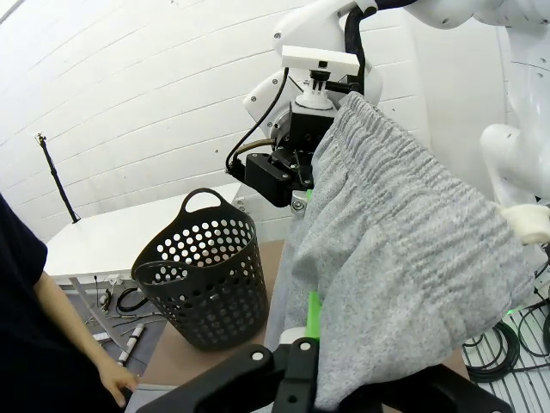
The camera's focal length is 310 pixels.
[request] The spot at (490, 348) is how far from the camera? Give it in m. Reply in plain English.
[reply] From where the picture was taken, the spot at (490, 348) is about 0.490 m away.
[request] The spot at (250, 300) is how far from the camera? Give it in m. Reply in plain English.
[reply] From where the picture was taken, the spot at (250, 300) is about 0.533 m away.
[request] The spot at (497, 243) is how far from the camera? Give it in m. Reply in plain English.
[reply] From where the picture was taken, the spot at (497, 243) is about 0.073 m away.
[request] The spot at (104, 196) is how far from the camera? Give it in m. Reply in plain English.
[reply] From where the picture was taken, the spot at (104, 196) is about 2.031 m away.
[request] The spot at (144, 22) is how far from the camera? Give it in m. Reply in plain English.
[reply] From where the picture was taken, the spot at (144, 22) is about 1.486 m away.
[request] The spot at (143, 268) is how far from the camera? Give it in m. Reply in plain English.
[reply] From where the picture was taken, the spot at (143, 268) is about 0.507 m away.
